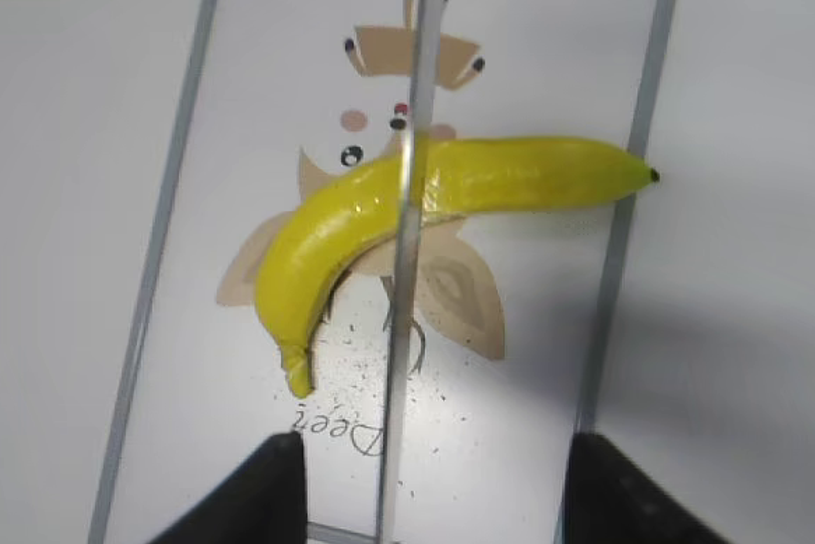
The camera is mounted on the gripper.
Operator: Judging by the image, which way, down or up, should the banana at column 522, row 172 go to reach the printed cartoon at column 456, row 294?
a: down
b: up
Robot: a: down
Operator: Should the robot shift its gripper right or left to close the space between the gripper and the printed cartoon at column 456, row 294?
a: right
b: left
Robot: a: right
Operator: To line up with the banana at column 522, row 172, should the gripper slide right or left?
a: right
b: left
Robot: a: right
